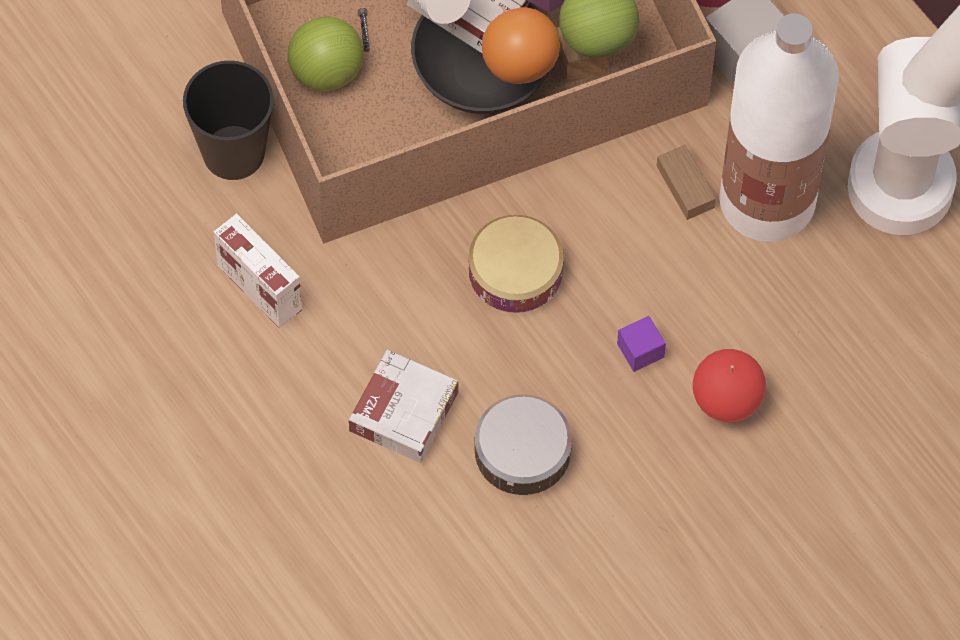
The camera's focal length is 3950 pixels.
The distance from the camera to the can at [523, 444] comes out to 345 cm.
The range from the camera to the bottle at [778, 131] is 339 cm.
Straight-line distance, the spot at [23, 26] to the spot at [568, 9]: 52 cm.
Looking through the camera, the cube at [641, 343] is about 350 cm away.
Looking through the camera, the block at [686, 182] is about 358 cm away.
